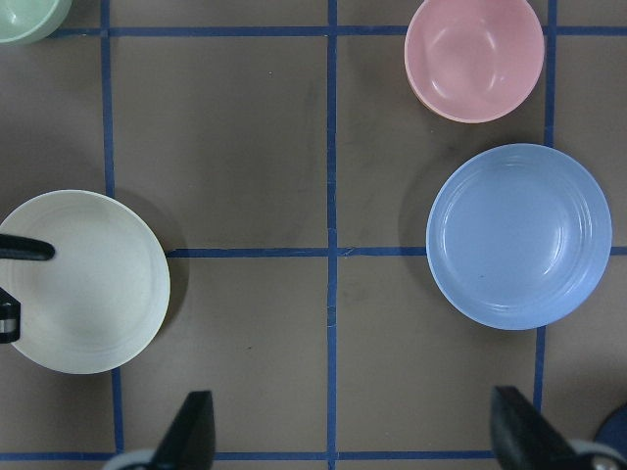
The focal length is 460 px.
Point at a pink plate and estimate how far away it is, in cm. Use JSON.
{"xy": [473, 51], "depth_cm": 48.6}
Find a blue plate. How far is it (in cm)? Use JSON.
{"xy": [519, 225], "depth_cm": 50.7}
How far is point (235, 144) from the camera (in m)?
0.50
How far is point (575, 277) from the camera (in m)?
0.50
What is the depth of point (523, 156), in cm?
48.6
